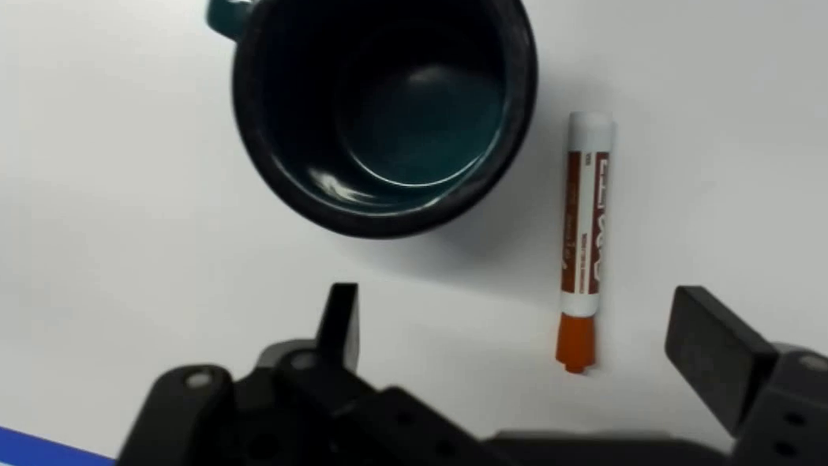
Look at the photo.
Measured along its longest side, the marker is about 12 centimetres.
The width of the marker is 2 centimetres.
